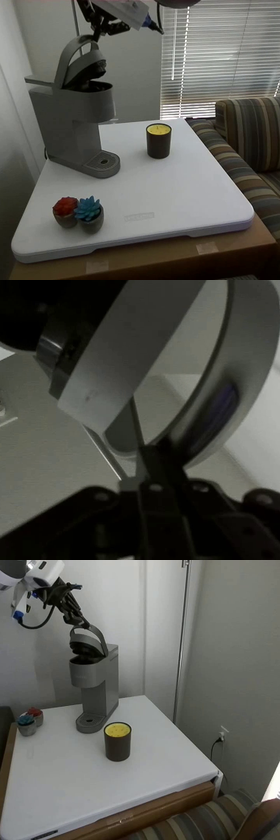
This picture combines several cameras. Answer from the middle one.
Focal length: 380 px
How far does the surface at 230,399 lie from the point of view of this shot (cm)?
15.6 centimeters
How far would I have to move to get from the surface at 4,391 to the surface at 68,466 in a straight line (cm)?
30.1 centimeters
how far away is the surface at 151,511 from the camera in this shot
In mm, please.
109 millimeters
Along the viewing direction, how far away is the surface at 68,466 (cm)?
102.5 centimeters
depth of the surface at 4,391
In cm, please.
108.8 centimeters
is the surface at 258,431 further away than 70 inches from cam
No
